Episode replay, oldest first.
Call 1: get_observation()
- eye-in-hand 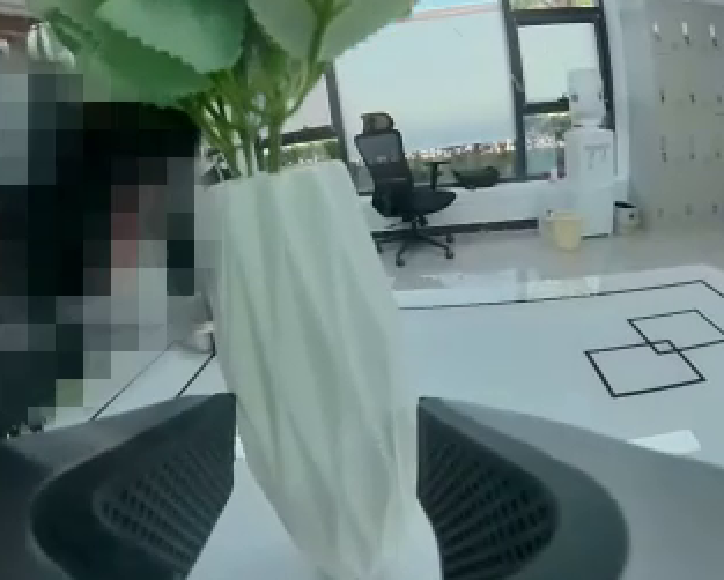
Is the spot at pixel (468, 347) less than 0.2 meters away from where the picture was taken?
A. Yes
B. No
B.
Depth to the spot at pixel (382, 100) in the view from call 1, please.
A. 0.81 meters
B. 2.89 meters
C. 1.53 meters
B.
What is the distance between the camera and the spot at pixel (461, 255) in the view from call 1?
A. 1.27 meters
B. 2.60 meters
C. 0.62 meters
B.
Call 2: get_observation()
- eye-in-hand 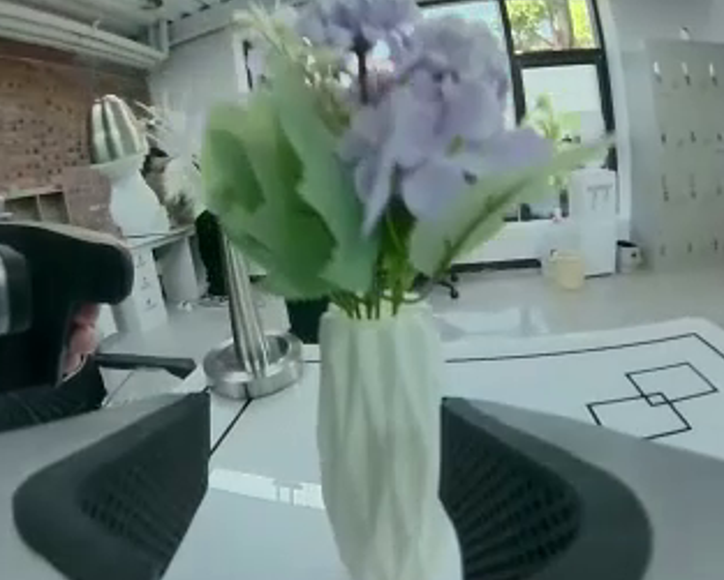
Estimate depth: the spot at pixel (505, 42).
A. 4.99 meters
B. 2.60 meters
B.
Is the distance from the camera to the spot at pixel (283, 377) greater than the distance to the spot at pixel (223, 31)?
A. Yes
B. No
B.
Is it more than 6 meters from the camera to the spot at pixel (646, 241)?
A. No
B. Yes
A.
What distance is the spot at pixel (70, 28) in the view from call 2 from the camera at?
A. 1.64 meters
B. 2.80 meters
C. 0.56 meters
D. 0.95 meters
A.
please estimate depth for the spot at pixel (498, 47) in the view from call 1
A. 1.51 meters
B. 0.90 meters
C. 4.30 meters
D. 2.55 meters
D.
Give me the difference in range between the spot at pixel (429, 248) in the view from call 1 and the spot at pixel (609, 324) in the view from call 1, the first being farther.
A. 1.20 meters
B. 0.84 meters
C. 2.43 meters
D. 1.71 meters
C.
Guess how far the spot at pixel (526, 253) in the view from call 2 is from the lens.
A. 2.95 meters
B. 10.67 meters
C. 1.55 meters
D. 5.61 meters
A.
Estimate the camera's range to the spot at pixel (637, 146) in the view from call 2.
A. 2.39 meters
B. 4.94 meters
A.
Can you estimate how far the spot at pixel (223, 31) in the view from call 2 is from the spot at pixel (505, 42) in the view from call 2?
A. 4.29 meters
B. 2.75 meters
B.
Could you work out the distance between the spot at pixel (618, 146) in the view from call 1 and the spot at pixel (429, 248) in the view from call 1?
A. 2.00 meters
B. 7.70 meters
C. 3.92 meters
A.
